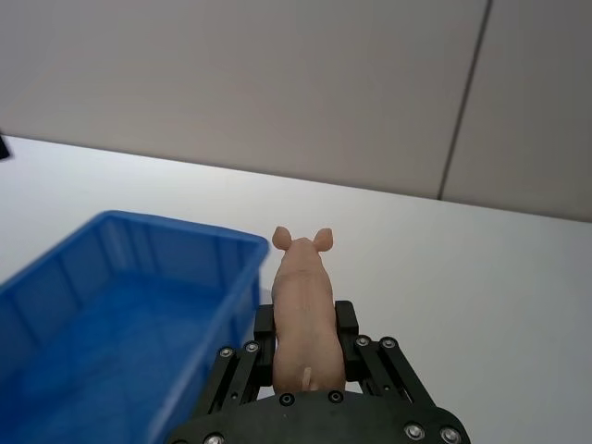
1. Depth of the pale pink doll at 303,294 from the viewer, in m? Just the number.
0.16
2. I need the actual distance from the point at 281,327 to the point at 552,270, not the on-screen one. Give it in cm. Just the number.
39
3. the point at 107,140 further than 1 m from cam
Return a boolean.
false
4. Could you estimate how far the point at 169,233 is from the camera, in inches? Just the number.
13
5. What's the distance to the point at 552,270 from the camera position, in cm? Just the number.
41
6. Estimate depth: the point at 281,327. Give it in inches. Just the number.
6
